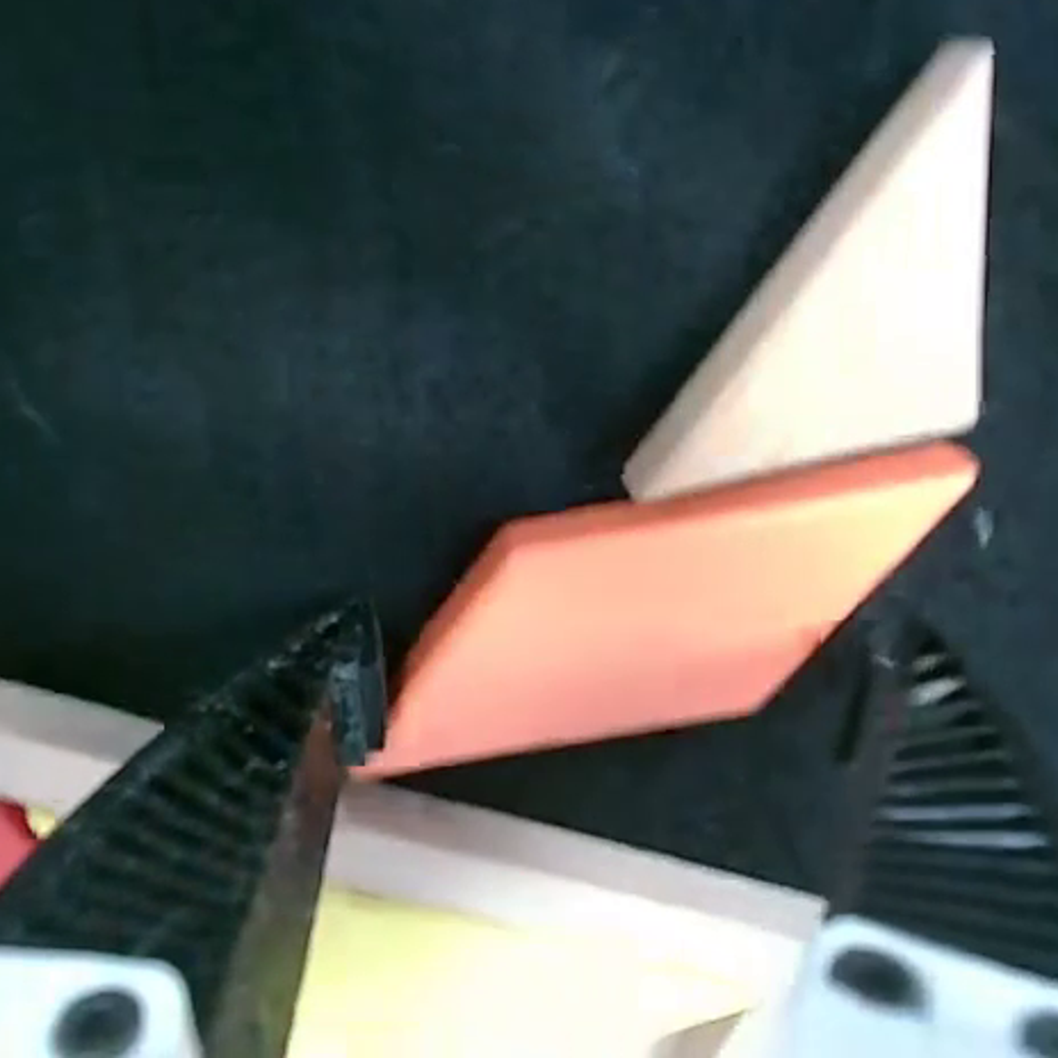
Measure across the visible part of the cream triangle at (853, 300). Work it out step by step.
Physical size ~ 2.7 cm
Edges: (784, 249), (980, 395)
Size in pixels = sqrt((980 - 784)**2 + (395 - 249)**2) = 244 px
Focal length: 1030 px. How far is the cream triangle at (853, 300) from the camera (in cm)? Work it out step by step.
Distance from the camera = focal length * physical size / size in pixels = 1030 * 2.7 / 244 = 11.4 cm
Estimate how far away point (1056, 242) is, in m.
0.10
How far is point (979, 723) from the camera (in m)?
0.10
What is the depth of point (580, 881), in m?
0.13
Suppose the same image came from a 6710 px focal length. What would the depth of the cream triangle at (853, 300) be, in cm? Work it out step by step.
Distance from the camera = focal length * physical size / size in pixels = 6710 * 2.7 / 244 = 74.2 cm
